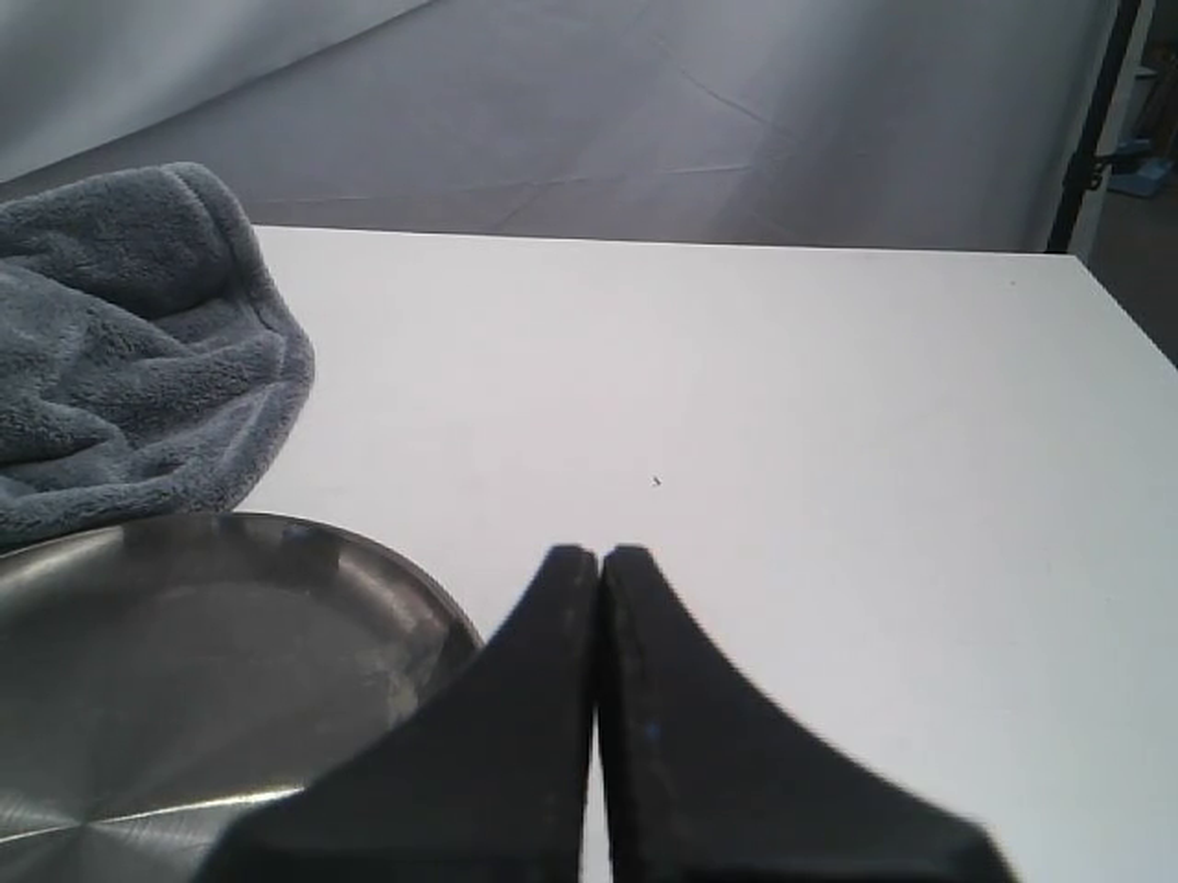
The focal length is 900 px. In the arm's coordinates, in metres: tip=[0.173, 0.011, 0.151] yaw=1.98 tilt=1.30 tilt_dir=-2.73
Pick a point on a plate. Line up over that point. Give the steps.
Plate: pixel (183, 681)
Spot straight below the gripper: below the picture
Gap right in the picture ≈ -0.136 m
Gap up in the picture ≈ 0.120 m
Picture right, in the arm's axes = (cos(yaw), sin(yaw)) = (cos(1.98), sin(1.98)) = (-0.398, 0.917)
Picture up, in the arm's axes = (-sin(yaw), cos(yaw)) = (-0.917, -0.398)
Move = gap right × picture right + gap up × picture up = -0.136 × (-0.398, 0.917) + 0.120 × (-0.917, -0.398) = (-0.056, -0.172) m
New position = tip + move = (0.173, 0.011) + (-0.056, -0.172) = (0.117, -0.161) m
Length of the move = √((-0.056)² + (-0.172)²) = 0.181 m
Lined up already (within 0.02 m)? 0.181 ≥ 0.02, so no
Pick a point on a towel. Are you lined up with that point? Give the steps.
Towel: pixel (127, 350)
Spot straight below the gripper: below the picture
Gap right in the picture ≈ -0.223 m
Gap up in the picture ≈ 0.304 m
Picture right, in the arm's axes = (cos(yaw), sin(yaw)) = (cos(1.98), sin(1.98)) = (-0.398, 0.917)
Picture up, in the arm's axes = (-sin(yaw), cos(yaw)) = (-0.917, -0.398)
Move = gap right × picture right + gap up × picture up = -0.223 × (-0.398, 0.917) + 0.304 × (-0.917, -0.398) = (-0.190, -0.325) m
New position = tip + move = (0.173, 0.011) + (-0.190, -0.325) = (-0.017, -0.314) m
Length of the move = √((-0.190)² + (-0.325)²) = 0.376 m
Lined up (within 0.02 m)? 0.376 ≥ 0.02, so no
